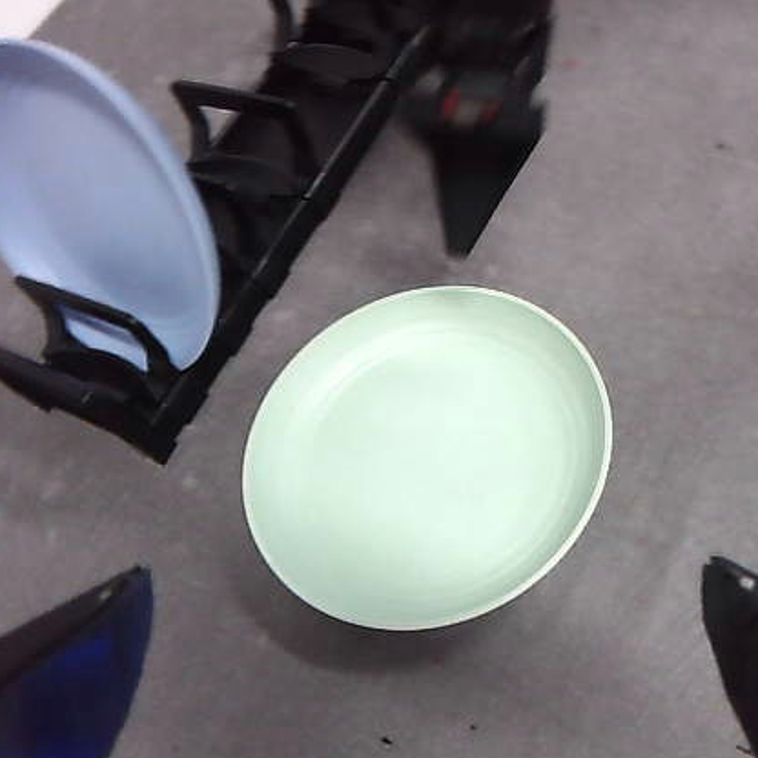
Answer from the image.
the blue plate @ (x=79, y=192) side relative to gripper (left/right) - left
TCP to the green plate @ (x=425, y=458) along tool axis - 0.303 meters
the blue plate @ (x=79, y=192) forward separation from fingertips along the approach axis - 0.390 meters
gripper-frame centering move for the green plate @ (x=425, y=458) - left: 0.002 meters, then down: 0.106 meters
